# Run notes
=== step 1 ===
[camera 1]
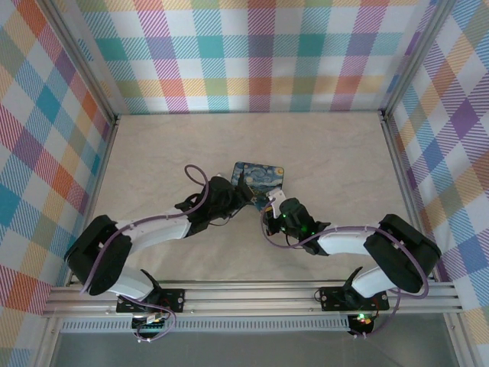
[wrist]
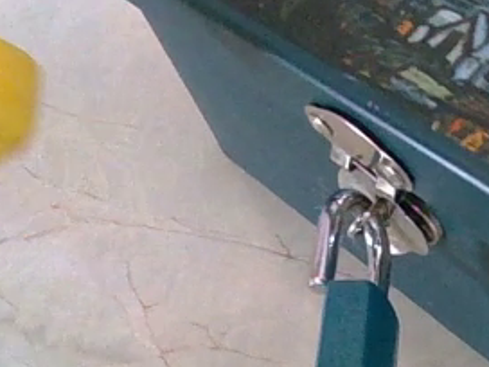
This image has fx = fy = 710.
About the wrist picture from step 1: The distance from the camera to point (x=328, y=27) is 11.1 cm.
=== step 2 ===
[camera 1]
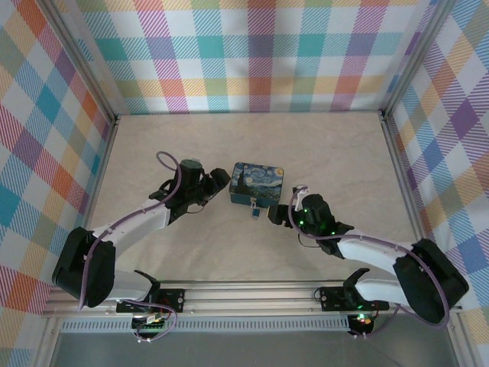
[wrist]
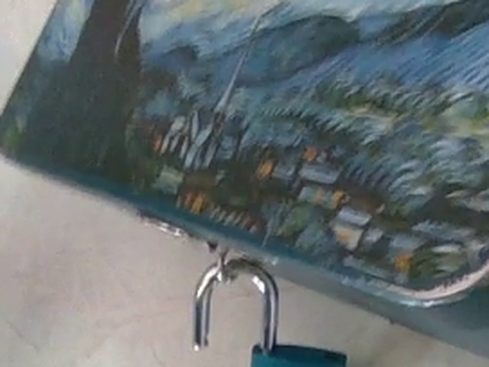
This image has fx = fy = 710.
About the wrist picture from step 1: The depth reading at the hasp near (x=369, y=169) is 10.9 cm.
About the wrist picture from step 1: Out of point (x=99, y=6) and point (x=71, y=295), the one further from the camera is point (x=99, y=6).
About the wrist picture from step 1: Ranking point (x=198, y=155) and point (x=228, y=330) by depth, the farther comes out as point (x=198, y=155).
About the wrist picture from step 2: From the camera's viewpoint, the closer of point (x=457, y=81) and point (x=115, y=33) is point (x=457, y=81).
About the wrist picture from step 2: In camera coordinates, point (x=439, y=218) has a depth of 10.1 cm.
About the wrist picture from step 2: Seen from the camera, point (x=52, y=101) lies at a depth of 20.3 cm.
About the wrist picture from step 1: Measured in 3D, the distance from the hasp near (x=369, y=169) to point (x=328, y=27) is 2.3 cm.
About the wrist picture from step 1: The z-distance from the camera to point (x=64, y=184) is 22.0 cm.
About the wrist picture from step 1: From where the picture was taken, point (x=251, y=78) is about 12.9 cm away.
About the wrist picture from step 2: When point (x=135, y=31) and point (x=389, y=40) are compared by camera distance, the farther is point (x=135, y=31).
